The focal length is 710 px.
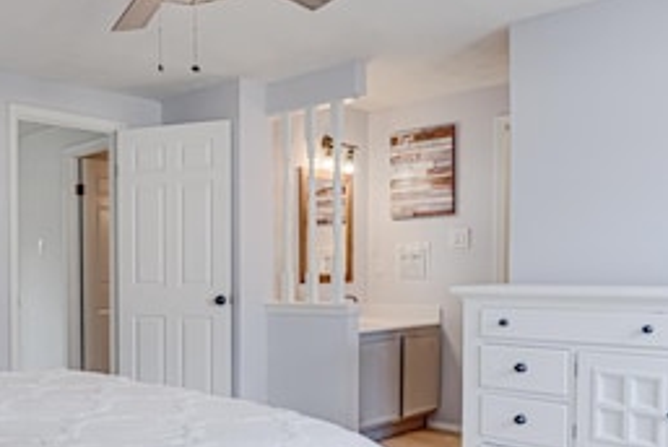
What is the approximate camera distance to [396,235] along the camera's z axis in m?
5.45

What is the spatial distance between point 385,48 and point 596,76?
1.00m

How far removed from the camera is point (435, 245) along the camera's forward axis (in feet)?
17.3

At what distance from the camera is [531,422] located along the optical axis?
3.16 m

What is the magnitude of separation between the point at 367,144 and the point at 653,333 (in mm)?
2938

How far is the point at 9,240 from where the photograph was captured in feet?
12.0

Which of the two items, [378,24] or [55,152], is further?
[55,152]

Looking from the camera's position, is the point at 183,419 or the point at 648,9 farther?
the point at 648,9

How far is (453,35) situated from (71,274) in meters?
3.10

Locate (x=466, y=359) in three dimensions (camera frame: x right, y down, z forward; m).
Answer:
(0.54, 0.62, 3.33)

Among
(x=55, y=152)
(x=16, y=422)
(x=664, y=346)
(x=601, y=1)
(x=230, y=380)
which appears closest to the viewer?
(x=16, y=422)

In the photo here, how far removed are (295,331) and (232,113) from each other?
137 centimetres

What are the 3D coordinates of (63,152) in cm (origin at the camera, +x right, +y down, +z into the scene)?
(-206, -56, 514)

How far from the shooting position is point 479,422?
129 inches

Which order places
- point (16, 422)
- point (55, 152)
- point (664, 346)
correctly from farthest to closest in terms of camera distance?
point (55, 152) > point (664, 346) > point (16, 422)

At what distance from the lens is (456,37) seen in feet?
12.7

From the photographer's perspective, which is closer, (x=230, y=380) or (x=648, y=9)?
(x=648, y=9)

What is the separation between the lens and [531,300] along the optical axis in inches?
127

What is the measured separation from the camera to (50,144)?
5176 millimetres

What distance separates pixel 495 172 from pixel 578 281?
1614mm

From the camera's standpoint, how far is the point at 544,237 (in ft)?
11.8

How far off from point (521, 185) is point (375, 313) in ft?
6.43

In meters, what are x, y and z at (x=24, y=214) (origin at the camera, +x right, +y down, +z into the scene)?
(-2.43, -0.09, 5.20)
